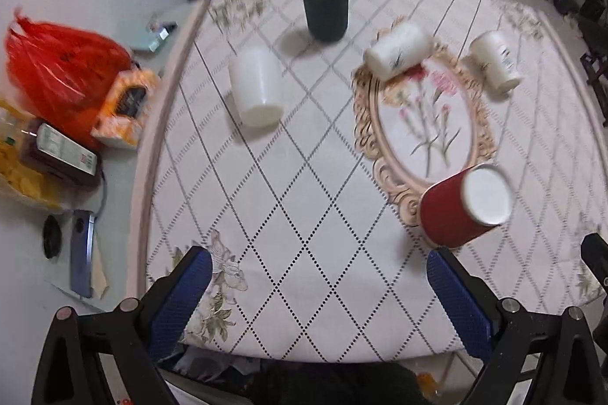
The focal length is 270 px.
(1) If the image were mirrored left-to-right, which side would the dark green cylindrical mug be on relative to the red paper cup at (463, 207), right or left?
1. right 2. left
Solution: 1. right
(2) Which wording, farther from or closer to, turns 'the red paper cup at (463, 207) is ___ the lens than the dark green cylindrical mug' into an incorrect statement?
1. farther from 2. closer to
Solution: 1. farther from
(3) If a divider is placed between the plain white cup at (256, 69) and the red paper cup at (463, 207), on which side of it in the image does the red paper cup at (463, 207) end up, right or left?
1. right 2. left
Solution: 1. right
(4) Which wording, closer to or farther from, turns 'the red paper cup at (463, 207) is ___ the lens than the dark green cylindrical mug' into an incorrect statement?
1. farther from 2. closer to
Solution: 1. farther from
